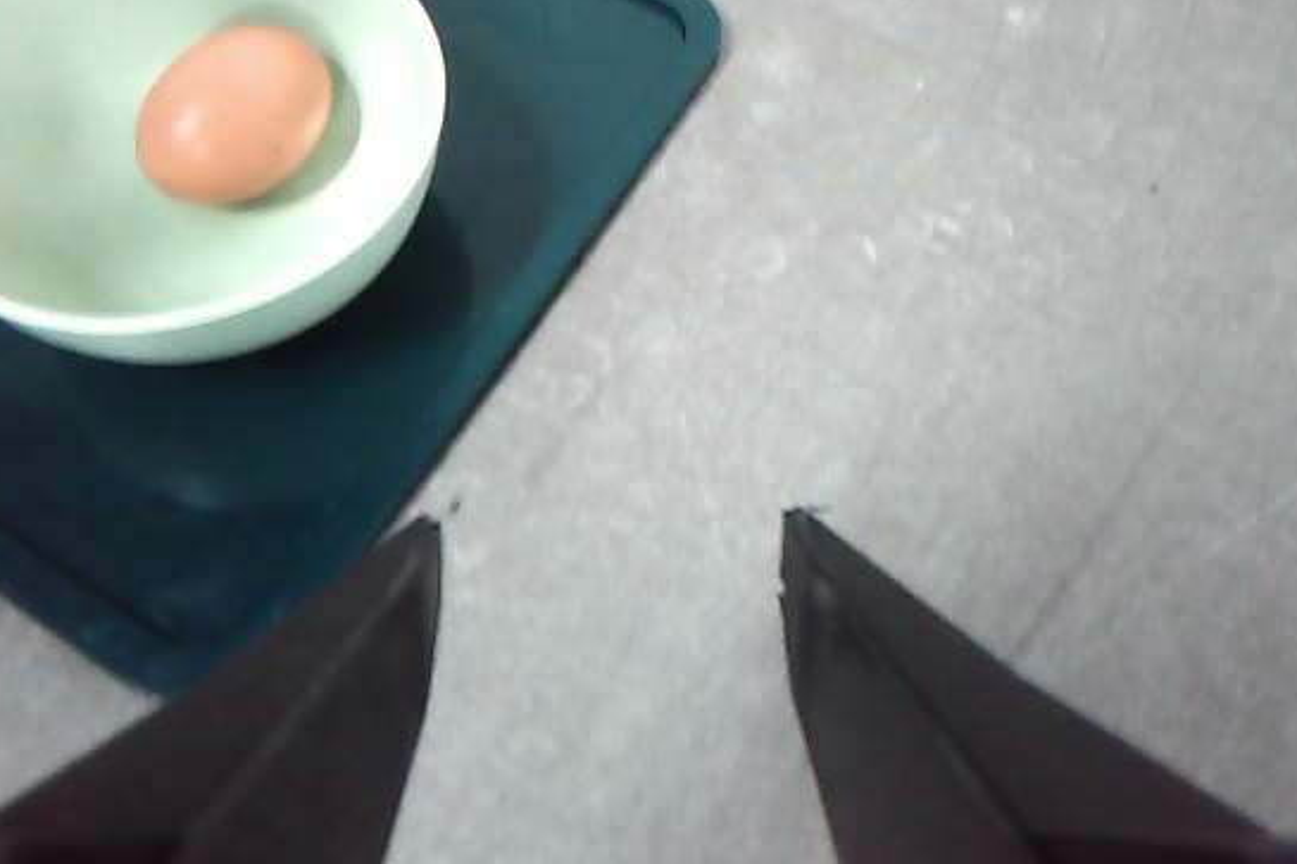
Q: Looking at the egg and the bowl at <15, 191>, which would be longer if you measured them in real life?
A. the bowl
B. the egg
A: A
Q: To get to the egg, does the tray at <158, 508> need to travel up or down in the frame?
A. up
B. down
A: A
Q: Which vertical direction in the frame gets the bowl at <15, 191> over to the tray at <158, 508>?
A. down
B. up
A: A
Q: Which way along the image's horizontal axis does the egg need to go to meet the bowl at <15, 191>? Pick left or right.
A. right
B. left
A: B
